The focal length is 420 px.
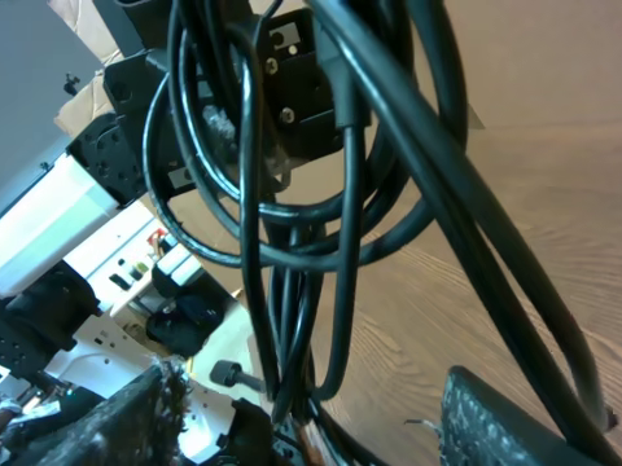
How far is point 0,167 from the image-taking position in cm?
387.0

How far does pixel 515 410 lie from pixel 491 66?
3.148 feet

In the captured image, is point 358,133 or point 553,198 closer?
point 358,133

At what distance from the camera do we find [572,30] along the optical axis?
660 millimetres

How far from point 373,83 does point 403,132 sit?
0.010 metres

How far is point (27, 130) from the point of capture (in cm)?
388.3

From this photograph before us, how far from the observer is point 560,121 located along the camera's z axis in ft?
2.664

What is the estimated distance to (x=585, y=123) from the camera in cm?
76.5

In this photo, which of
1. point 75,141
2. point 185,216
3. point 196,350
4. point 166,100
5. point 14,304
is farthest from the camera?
point 196,350

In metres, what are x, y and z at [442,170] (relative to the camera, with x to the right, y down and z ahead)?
(0.022, -0.011, 0.070)

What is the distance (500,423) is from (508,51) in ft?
2.976

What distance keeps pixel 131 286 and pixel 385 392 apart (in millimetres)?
3303

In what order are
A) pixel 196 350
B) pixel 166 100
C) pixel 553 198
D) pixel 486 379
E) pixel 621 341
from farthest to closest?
pixel 196 350, pixel 553 198, pixel 486 379, pixel 621 341, pixel 166 100

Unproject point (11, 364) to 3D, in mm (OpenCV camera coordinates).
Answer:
(-282, 124, 399)

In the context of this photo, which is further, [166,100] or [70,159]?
[70,159]

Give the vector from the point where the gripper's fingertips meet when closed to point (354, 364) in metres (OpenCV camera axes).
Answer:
(0.070, 0.182, 0.598)

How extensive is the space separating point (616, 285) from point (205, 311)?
3.303 meters

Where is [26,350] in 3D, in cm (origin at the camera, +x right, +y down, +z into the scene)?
(-26.0, 10.7, 38.8)

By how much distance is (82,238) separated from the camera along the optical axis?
346 mm

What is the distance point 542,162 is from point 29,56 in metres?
4.533

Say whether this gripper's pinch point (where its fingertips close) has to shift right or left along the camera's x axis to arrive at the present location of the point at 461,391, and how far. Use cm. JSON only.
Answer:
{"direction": "right", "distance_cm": 2.8}

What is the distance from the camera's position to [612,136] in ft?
2.241

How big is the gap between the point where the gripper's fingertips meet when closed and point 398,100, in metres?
0.063

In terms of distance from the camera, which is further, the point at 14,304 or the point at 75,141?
the point at 14,304

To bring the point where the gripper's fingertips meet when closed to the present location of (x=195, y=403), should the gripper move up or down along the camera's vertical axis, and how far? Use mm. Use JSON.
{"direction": "down", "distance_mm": 154}

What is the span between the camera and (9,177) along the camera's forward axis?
12.783ft

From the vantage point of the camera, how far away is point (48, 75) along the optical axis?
387.6 cm
